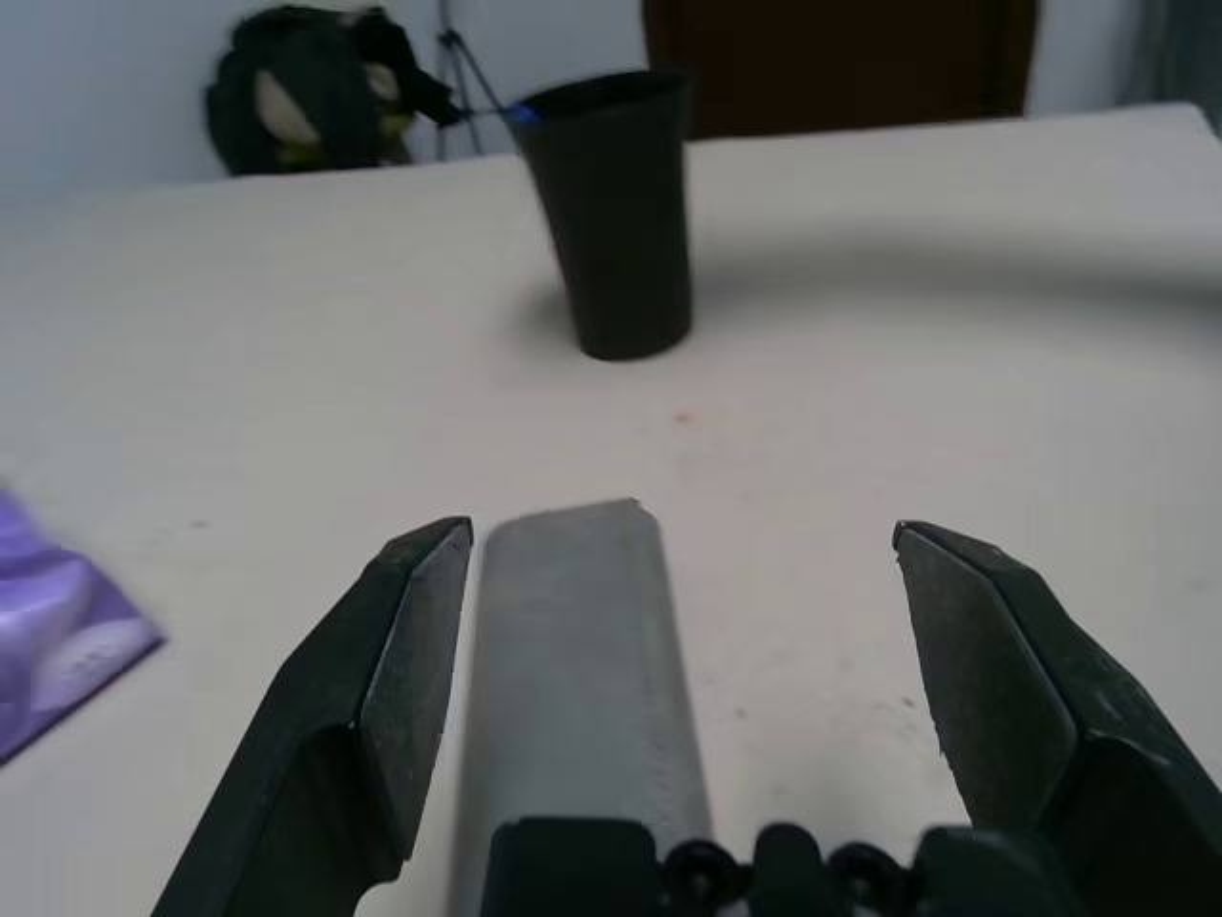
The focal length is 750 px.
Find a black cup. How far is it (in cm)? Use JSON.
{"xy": [600, 142], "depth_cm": 29.0}
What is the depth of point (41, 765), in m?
0.227
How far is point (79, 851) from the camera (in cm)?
20.2
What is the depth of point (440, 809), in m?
0.191
